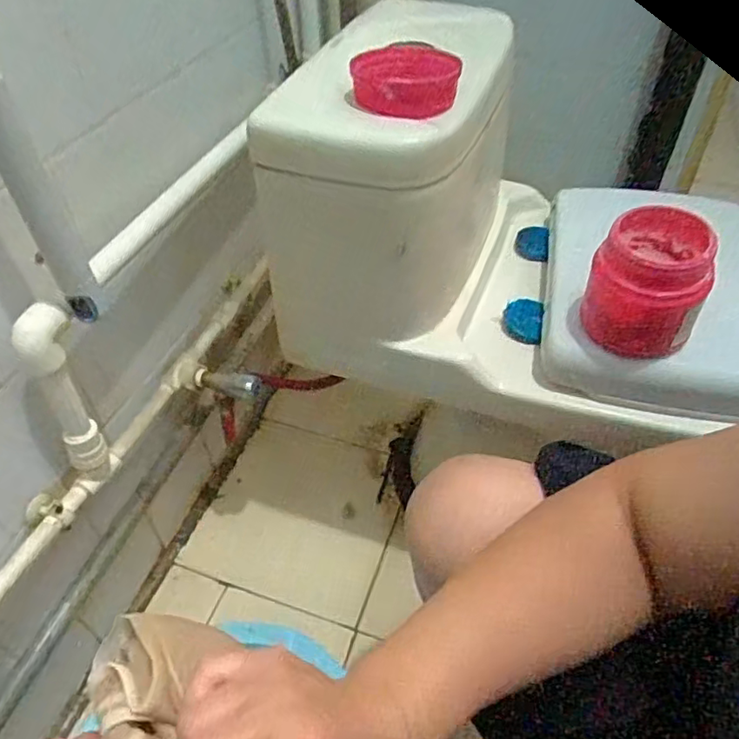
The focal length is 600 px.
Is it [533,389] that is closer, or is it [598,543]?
[598,543]

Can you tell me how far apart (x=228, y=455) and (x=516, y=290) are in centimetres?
54.8

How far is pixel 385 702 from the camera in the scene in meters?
0.314

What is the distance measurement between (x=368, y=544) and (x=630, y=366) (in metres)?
0.513

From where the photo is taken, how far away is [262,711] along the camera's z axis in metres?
0.264

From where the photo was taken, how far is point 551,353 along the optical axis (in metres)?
0.584

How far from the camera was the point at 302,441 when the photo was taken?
106.3 cm

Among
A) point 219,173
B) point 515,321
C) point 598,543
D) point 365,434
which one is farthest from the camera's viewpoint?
point 365,434

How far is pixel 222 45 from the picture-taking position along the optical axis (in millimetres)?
828

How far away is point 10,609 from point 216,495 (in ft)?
1.201

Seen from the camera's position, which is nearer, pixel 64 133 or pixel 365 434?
pixel 64 133

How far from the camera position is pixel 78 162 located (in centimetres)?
90.9

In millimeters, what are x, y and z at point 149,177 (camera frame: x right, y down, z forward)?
(-349, -304, 956)

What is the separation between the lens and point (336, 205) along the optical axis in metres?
0.540

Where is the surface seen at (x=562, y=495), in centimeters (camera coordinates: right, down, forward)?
(12.7, 8.3, 39.7)

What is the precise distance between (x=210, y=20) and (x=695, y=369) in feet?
2.395

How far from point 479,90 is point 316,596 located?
2.302 ft

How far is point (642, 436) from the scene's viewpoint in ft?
1.918

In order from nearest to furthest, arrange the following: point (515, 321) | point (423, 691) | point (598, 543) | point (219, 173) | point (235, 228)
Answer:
point (423, 691) < point (598, 543) < point (515, 321) < point (219, 173) < point (235, 228)

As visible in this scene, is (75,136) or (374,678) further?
(75,136)

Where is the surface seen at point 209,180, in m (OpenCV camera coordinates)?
(-0.203, -0.240, 0.763)

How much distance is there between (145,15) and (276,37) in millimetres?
175

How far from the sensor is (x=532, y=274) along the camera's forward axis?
0.770 metres
